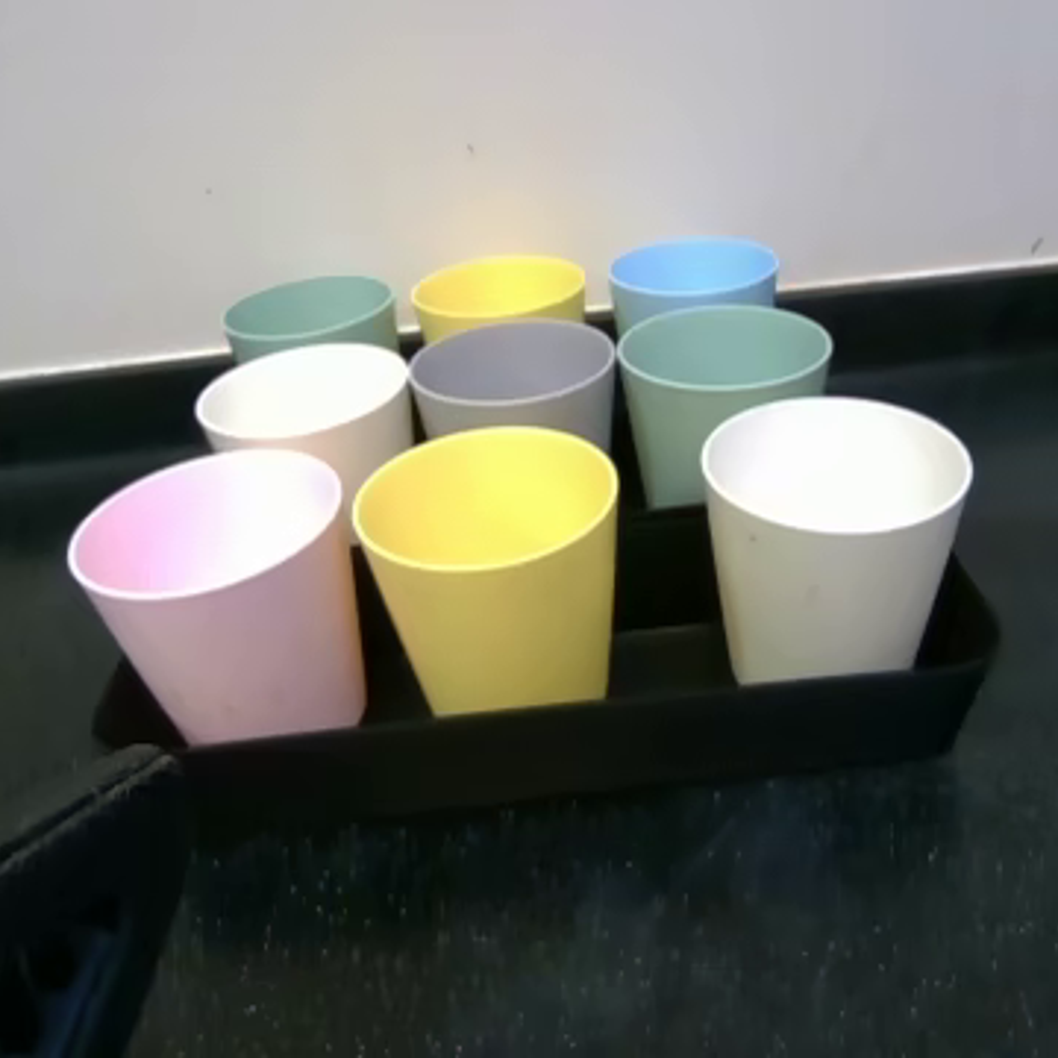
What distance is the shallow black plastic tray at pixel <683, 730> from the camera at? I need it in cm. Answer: 28.2 cm
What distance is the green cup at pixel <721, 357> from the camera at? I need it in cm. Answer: 41.6 cm
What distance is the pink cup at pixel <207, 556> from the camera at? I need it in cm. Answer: 31.1 cm
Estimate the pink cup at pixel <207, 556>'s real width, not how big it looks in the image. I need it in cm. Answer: 7.0 cm
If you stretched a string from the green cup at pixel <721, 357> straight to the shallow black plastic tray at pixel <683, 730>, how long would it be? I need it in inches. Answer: 7.6 in
